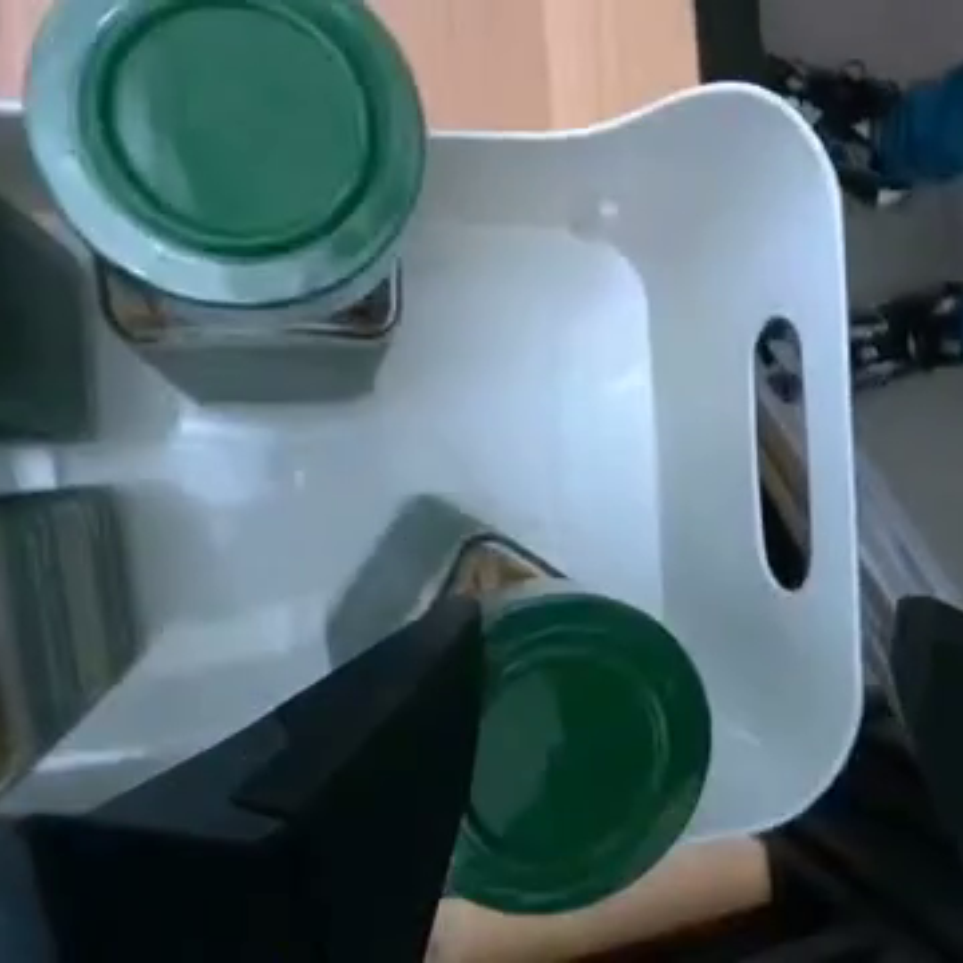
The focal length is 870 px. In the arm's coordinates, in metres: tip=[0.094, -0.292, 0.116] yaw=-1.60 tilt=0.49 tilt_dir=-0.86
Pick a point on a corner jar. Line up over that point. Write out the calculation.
Corner jar: pixel (576, 750)
Spot straight below the gripper: (466, 554)
Gap right in the picture: about -0.011 m (as if seen from straight overhead; perspective puts the point's pixel right of the landing spot)
Gap up in the picture: about -0.015 m
Picture right, in the arm's axes = (cos(yaw), sin(yaw)) = (cos(-1.60), sin(-1.60)) = (-0.029, -1.000)
Picture up, in the arm's axes = (-sin(yaw), cos(yaw)) = (1.000, -0.029)
Move = gap right * picture right + gap up * picture up = -0.011 * (-0.029, -1.000) + (-0.015) * (1.000, -0.029) = (-0.015, 0.011) m
New position = tip + move = (0.094, -0.292) + (-0.015, 0.011) = (0.079, -0.281) m
Distance to move = sqrt((-0.015)^2 + 0.011^2) = 0.019 m
Lined up before the move (within 0.02 m)? 0.019 < 0.02, so yes
